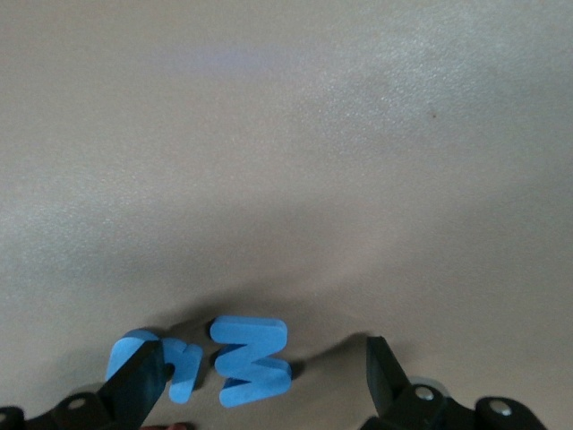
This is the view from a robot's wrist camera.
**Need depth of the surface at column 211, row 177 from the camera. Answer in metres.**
I'd say 0.143 m.

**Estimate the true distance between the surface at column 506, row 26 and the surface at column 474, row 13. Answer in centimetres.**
Somewhere around 1.4 cm.

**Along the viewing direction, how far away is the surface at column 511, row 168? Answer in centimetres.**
Roughly 14.4 cm.

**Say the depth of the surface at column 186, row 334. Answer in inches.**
6.0 in, roughly.

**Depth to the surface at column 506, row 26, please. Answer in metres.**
It's 0.137 m away.

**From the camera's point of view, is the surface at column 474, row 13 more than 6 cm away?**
Yes.

